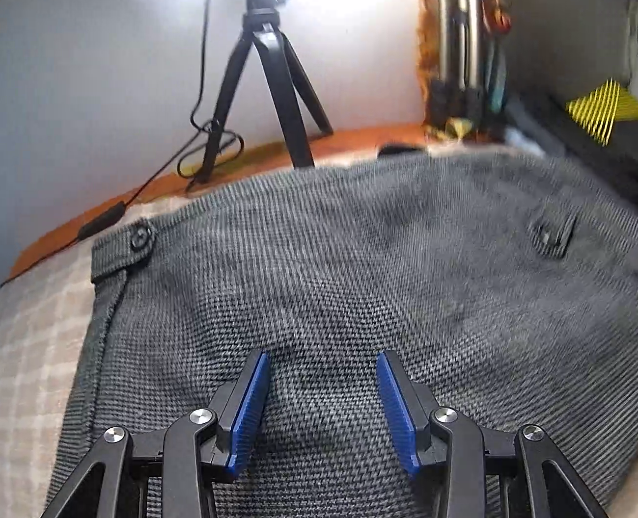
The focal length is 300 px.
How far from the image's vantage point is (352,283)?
0.152 m

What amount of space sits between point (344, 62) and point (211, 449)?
370mm

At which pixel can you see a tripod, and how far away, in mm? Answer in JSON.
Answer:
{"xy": [281, 82], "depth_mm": 213}

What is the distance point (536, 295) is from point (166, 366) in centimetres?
20.9

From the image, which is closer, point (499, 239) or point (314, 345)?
point (314, 345)

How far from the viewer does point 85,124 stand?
10.14 inches

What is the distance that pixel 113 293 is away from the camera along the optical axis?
17.1cm

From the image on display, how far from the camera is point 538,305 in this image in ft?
0.460

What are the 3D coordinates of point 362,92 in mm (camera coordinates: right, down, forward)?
(52, -206, 330)

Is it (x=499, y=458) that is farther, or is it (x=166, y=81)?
(x=166, y=81)

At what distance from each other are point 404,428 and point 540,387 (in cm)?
8.1

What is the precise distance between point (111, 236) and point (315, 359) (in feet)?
0.597

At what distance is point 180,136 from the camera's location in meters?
0.311

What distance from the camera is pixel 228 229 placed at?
174 mm

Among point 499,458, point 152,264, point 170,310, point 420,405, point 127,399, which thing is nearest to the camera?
point 499,458

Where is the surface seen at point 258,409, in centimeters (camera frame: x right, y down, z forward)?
(-2.1, 5.2, 9.5)

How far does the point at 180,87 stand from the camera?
272mm

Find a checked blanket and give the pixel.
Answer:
(20, 371)

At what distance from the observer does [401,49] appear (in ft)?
0.964

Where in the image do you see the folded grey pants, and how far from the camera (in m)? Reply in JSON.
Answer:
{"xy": [379, 288], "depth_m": 0.152}
